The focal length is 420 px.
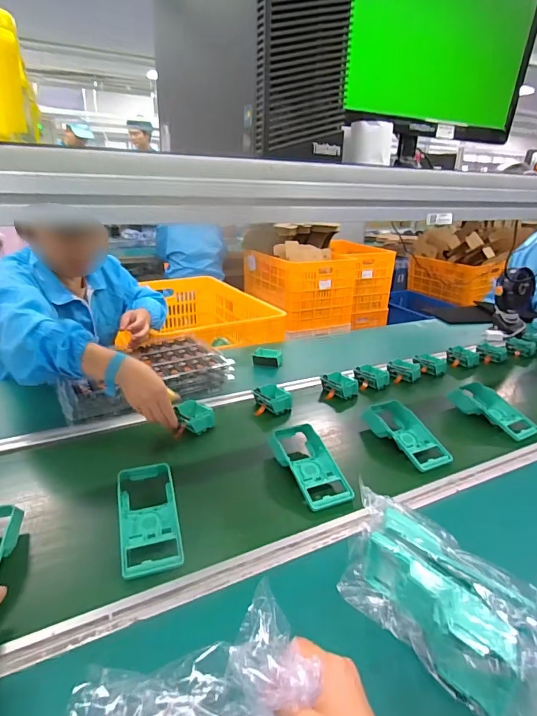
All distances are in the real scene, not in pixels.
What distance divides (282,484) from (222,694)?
1.150ft

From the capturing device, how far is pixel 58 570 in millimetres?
583

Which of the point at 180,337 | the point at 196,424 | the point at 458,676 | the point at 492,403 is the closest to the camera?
the point at 458,676

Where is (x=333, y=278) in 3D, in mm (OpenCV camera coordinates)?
(392, -480, 2548)

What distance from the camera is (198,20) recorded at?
615 mm

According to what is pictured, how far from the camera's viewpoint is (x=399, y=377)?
3.686ft

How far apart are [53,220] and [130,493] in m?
0.658

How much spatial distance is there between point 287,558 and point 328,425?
0.367 meters

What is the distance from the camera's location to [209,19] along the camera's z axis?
61.5cm

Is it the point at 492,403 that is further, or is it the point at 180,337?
the point at 180,337

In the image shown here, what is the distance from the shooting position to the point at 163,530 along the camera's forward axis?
59.9cm

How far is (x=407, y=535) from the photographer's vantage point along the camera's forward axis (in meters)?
0.510

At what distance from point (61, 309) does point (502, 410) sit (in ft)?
3.527

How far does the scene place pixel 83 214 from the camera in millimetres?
1005

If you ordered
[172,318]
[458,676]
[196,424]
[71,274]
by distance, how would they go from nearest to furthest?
[458,676]
[196,424]
[71,274]
[172,318]

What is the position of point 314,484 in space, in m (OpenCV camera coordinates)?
(0.076, 0.211, 0.702)

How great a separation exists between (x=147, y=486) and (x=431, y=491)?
0.480 meters

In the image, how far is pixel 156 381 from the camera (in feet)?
2.652

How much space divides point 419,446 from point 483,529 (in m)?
0.179

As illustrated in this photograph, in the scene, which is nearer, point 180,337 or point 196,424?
point 196,424

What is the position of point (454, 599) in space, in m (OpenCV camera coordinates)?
(0.195, 0.253, 0.443)

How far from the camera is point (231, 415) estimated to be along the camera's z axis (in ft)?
3.109

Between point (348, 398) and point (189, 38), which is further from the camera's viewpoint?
point (348, 398)
